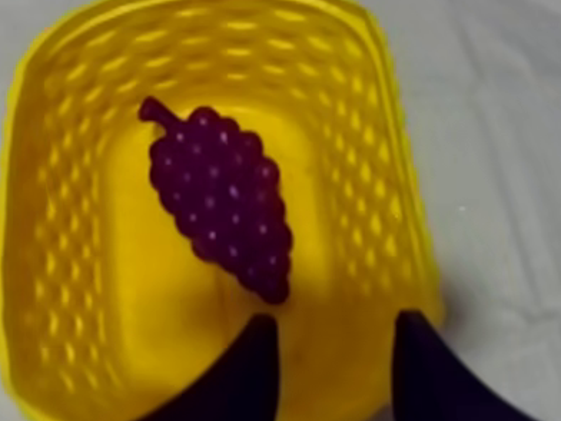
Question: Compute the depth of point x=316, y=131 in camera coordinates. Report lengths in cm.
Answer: 32.4 cm.

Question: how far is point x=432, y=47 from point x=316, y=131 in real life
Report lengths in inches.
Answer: 4.3 in.

